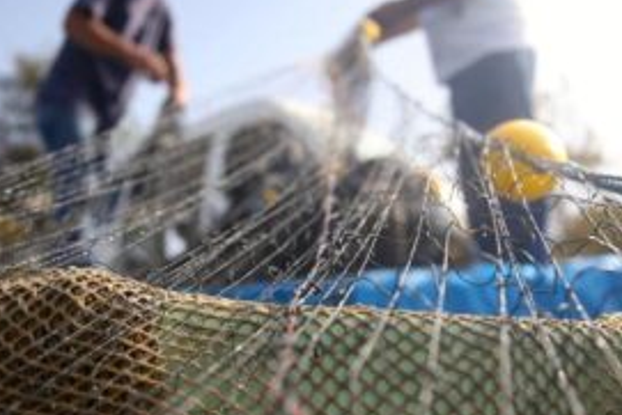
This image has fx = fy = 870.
### Please compute the straight-line distance between the yellow buoy @ (x=515, y=163) and the man in white t-shirt @ (x=469, y=37). Roughly is fine.
About 0.9 m.

### For this image, is the camera closer to the white t-shirt @ (x=480, y=3) or not, when compared with the spot at pixel (x=239, y=363)? (Y/N)
N.

### Measure how far the white t-shirt @ (x=480, y=3) and the spot at pixel (x=393, y=406) are from each other. Roughly is fine.
About 2.2 m.

### Tell me the distance from the camera to the man in white t-shirt @ (x=469, y=37). Roughly is fine.
About 3.2 m.

